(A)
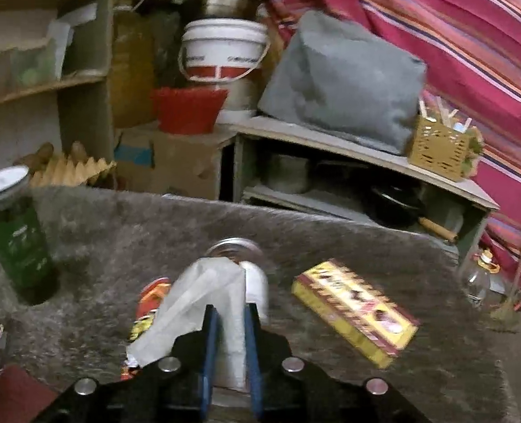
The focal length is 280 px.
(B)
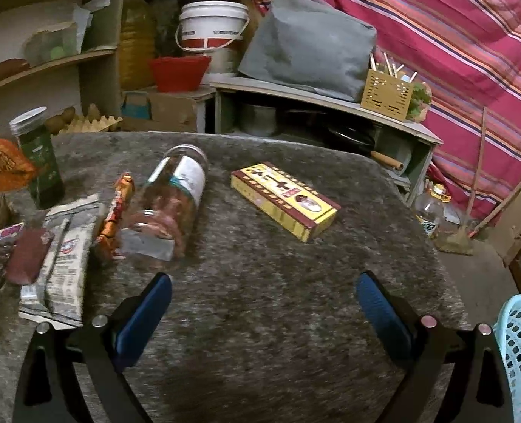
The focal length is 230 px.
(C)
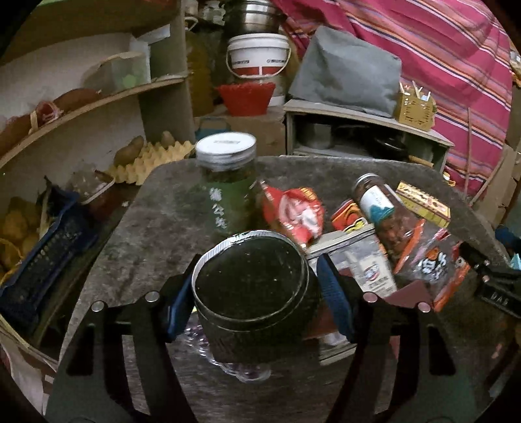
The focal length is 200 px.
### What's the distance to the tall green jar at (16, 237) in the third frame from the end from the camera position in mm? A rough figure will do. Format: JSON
{"answer_mm": 166}

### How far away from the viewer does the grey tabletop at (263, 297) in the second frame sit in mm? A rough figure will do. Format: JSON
{"answer_mm": 173}

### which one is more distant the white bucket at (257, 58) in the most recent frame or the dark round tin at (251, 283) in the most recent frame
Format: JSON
{"answer": "white bucket"}

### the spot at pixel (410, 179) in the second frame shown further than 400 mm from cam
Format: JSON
{"answer": true}

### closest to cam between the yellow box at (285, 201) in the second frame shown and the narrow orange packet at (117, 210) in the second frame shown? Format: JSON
{"answer": "narrow orange packet"}

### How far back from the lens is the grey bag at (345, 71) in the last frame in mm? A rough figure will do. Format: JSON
{"answer_mm": 625}

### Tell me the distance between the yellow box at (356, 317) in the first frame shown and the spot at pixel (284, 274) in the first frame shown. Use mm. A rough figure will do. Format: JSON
{"answer_mm": 96}

